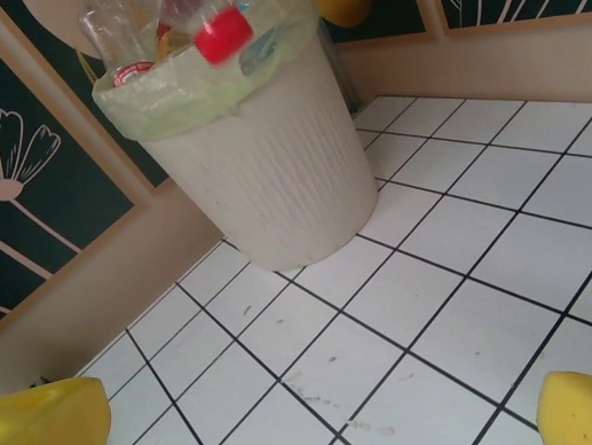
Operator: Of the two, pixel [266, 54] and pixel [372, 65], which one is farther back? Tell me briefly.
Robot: Out of pixel [266, 54] and pixel [372, 65], the one further from the camera is pixel [372, 65].
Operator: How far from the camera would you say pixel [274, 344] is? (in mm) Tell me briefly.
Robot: Pixel [274, 344] lies at roughly 517 millimetres from the camera.
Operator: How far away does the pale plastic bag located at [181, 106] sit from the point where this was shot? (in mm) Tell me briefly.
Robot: The pale plastic bag located at [181, 106] has a depth from the camera of 432 millimetres.
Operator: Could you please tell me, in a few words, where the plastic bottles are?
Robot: In the lined bin
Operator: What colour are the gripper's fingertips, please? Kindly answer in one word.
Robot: Yellow
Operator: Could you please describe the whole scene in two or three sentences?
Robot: A ribbed bin with a plastic liner, filled with empty bottles, stands on a tiled surface with dark grout lines and some smudges. Behind it are decorative panels with plant-like line drawings. Two gripper fingertips are visible at the lower corners of the view.
